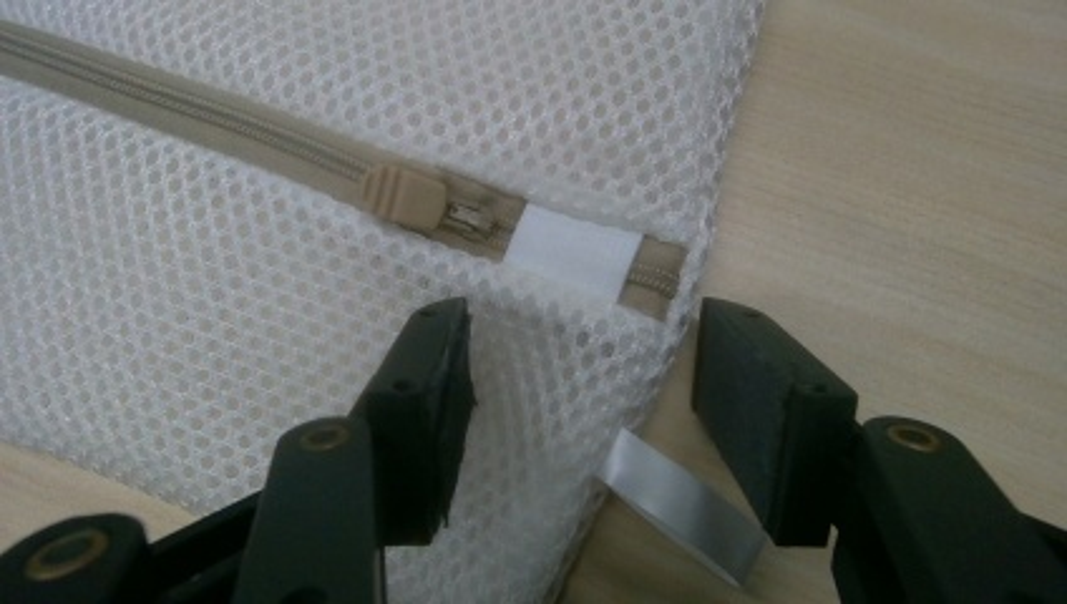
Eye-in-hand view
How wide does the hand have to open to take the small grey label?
1 centimetre
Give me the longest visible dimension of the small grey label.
3 centimetres
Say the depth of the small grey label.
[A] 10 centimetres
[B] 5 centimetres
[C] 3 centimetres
A
